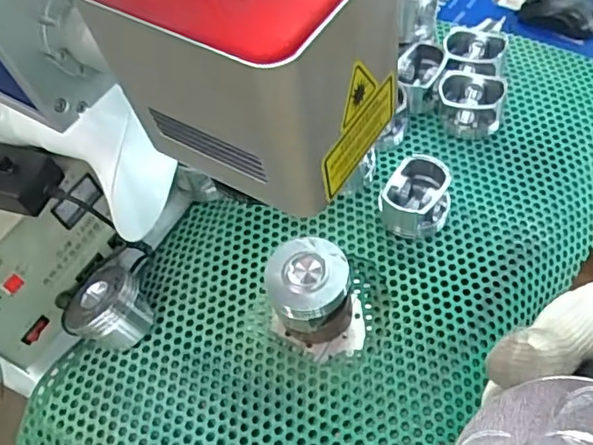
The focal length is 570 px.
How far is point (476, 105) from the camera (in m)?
0.65
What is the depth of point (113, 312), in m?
0.54
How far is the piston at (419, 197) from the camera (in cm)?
60.0
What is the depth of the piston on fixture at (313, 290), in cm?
53.1
